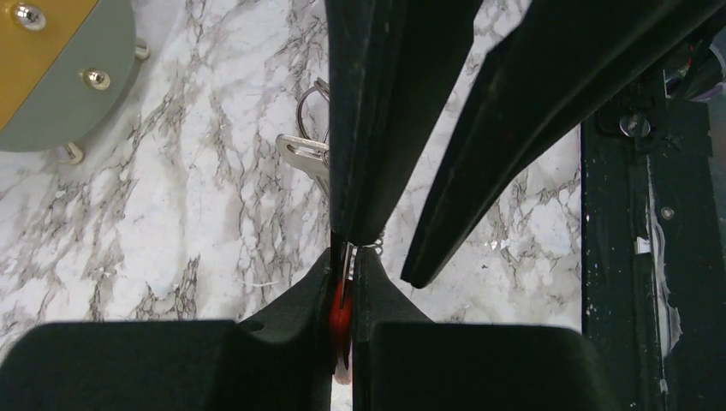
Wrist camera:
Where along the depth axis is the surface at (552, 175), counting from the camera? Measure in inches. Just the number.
15.2

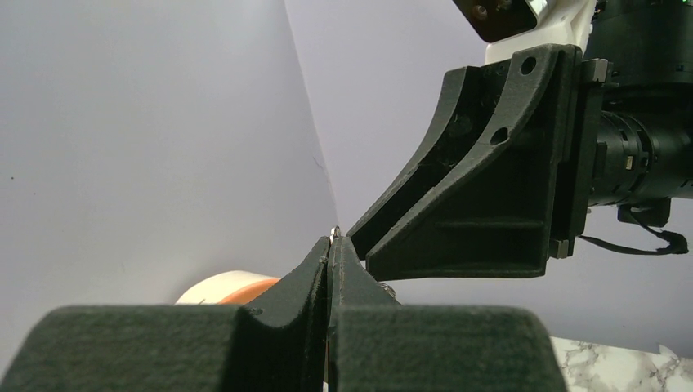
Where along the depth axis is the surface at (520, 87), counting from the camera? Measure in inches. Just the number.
6.0

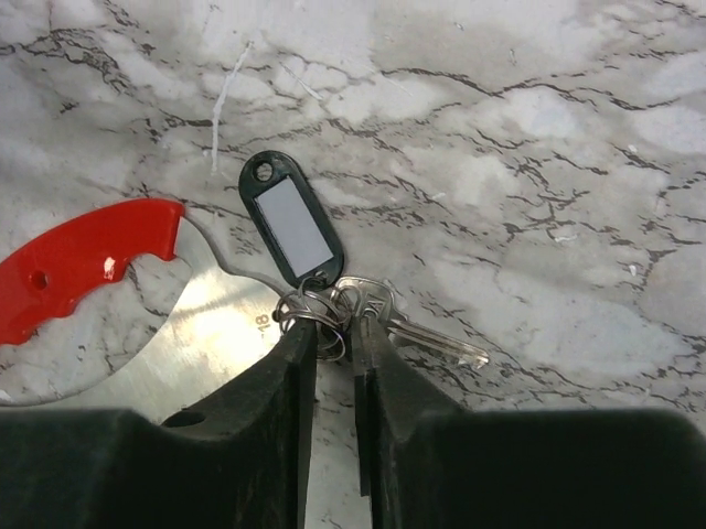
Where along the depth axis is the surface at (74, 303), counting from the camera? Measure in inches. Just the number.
6.7

